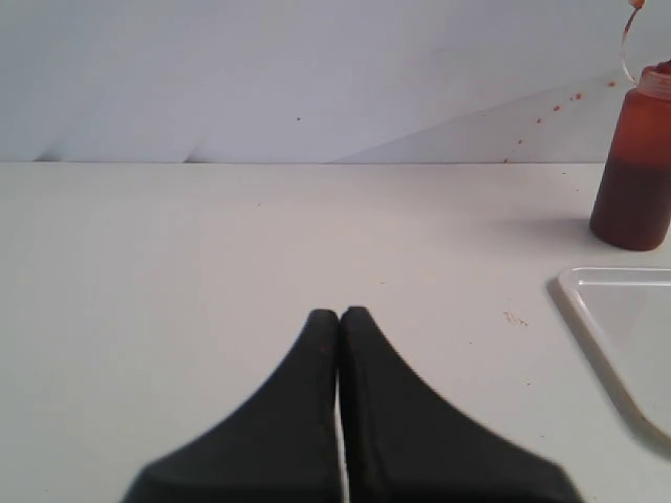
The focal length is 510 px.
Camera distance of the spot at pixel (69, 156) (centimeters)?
67 cm.
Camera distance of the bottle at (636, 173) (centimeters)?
48 cm.
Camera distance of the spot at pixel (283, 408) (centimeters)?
8 cm.
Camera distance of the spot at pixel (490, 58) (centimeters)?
62 cm.
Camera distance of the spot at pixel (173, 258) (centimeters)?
49 cm.
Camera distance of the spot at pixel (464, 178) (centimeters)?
66 cm.
